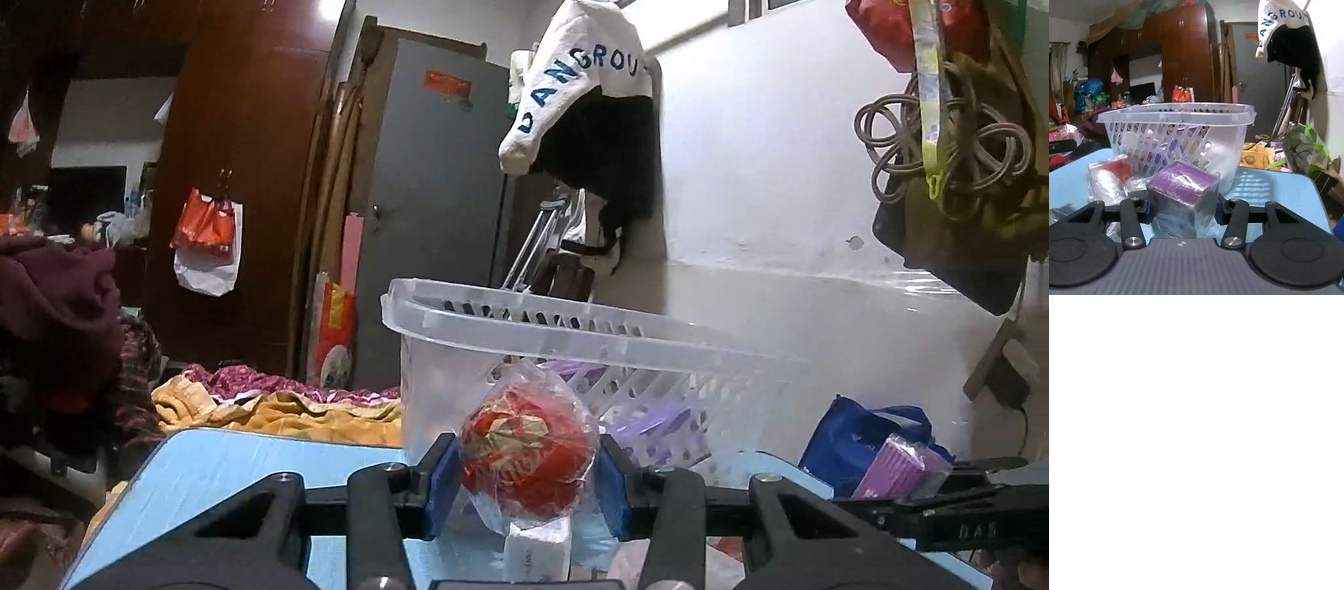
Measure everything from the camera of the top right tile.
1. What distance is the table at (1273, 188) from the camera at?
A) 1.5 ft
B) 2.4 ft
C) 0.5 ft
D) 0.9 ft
D) 0.9 ft
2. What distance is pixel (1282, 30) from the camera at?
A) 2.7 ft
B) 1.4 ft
A) 2.7 ft
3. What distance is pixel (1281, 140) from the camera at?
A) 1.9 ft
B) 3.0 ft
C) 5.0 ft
C) 5.0 ft
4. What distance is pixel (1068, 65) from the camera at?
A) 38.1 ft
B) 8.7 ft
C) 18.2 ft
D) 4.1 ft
B) 8.7 ft
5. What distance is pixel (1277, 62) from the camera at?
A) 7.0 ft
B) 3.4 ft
A) 7.0 ft
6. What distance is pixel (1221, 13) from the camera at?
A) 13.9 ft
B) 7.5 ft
B) 7.5 ft
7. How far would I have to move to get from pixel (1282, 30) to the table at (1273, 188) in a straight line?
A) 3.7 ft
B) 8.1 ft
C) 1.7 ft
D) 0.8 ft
A) 3.7 ft
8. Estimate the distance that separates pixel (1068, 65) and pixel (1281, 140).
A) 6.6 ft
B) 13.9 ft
B) 13.9 ft
